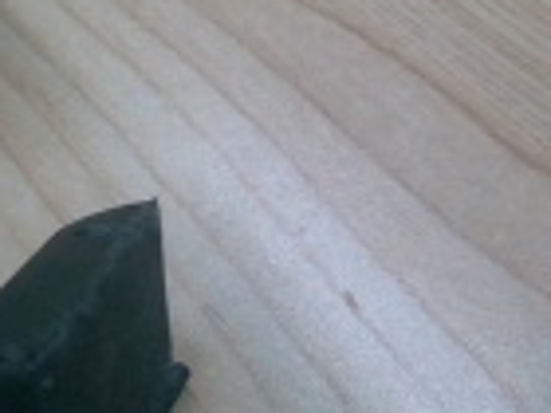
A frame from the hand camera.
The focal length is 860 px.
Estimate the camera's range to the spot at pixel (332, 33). Around 13.2 cm
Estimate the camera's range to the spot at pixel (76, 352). Around 7.0 cm
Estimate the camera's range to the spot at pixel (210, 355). Around 10.7 cm
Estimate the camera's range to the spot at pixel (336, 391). Around 10.3 cm
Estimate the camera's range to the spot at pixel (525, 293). Around 10.7 cm
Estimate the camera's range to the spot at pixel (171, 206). Around 11.9 cm
